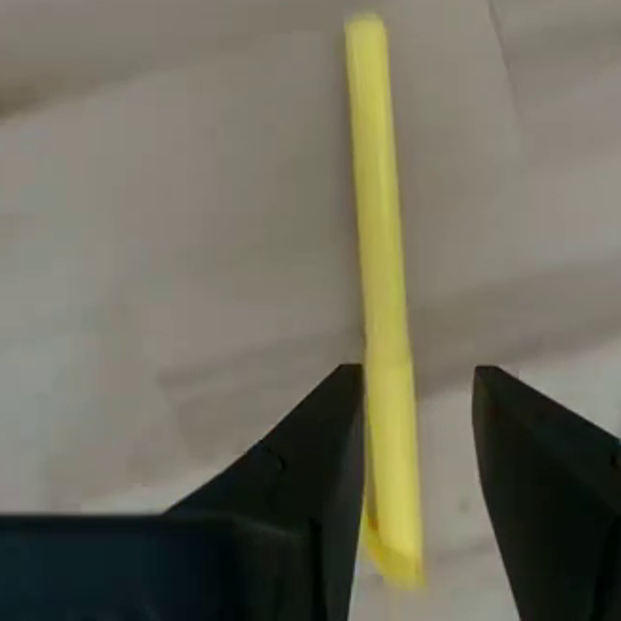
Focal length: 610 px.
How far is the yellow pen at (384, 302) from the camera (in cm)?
15.0
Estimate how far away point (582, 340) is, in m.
0.154
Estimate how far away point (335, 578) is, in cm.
7.0
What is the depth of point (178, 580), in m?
0.035
